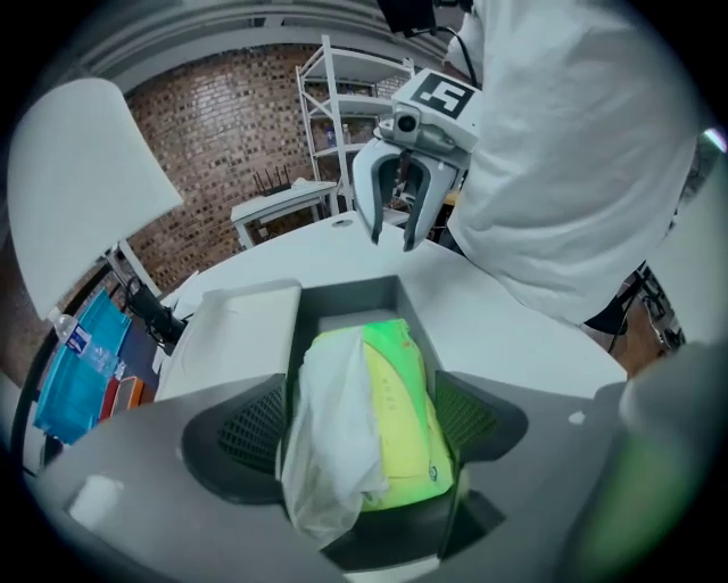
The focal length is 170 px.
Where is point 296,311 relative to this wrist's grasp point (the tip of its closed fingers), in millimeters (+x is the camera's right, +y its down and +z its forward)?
(-74, -30, 49)

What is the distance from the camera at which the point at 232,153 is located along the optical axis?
1.062 meters

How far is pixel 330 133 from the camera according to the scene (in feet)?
4.145

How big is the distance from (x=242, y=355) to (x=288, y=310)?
5.8 cm

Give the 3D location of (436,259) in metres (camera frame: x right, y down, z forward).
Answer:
(0.140, -0.056, 0.320)

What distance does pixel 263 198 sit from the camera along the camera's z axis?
119.9 cm

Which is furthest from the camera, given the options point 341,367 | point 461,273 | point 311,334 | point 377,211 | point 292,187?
point 292,187

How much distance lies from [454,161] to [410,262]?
0.652ft

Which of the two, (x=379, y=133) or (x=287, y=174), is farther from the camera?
(x=287, y=174)

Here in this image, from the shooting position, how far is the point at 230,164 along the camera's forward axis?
110.4cm

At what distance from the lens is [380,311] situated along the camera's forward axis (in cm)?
22.5

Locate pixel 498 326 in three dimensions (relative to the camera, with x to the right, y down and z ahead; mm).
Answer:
(178, 51, 192)

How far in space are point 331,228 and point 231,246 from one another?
1630 millimetres

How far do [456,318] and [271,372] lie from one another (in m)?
0.218

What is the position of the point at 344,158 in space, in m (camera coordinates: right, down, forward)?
(-0.156, -0.989, 1.141)

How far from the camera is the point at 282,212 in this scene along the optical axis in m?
1.108

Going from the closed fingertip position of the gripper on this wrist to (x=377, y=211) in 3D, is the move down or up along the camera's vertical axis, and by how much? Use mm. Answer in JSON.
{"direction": "up", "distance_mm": 119}

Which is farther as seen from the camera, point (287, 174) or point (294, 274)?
point (287, 174)

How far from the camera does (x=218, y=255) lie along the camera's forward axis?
1448 millimetres

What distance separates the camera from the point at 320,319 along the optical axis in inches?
8.62

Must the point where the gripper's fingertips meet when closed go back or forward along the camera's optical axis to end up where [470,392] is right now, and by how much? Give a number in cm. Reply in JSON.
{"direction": "back", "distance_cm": 5.8}

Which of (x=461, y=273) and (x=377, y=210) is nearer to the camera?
(x=377, y=210)

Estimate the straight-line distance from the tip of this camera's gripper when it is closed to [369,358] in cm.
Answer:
0.8

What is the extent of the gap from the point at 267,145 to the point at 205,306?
6.041 ft

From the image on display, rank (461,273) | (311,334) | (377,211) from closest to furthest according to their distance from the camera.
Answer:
(377,211) < (311,334) < (461,273)

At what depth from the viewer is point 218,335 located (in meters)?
0.137

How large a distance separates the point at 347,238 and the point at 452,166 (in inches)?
12.22
